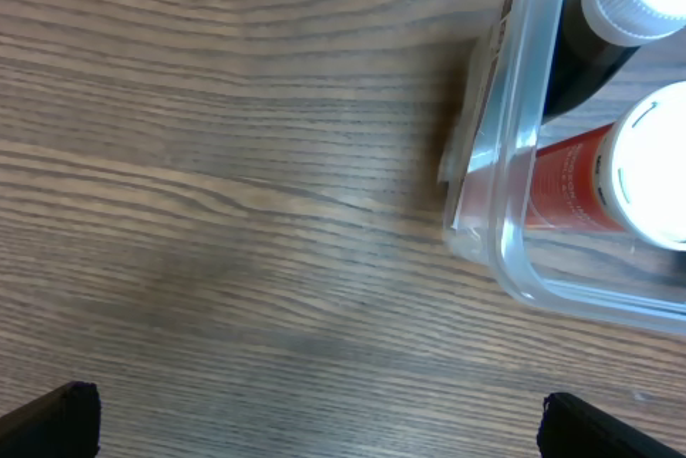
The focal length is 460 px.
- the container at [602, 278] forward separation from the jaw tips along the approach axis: 5.2 inches.
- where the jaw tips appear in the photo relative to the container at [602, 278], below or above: Below.
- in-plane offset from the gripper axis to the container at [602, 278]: 5.7 inches right / 1.8 inches down.
